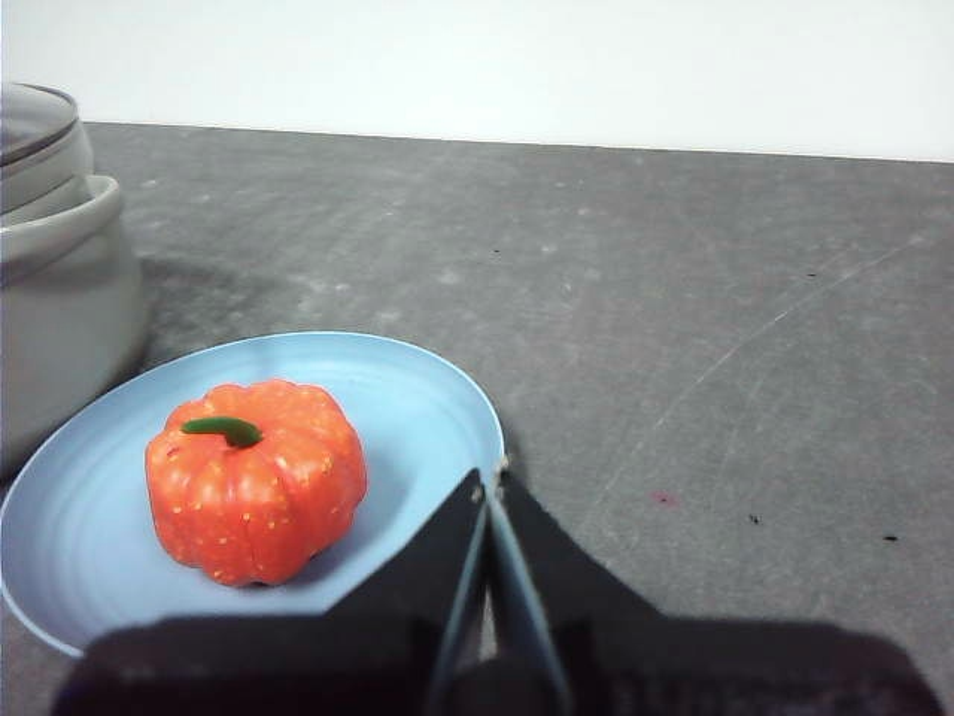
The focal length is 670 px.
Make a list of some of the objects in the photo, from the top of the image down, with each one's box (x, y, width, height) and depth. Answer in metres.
1. gray pot: [0, 84, 146, 395]; 0.293 m
2. light blue plate: [0, 333, 504, 323]; 0.266 m
3. orange pumpkin: [146, 379, 221, 207]; 0.231 m

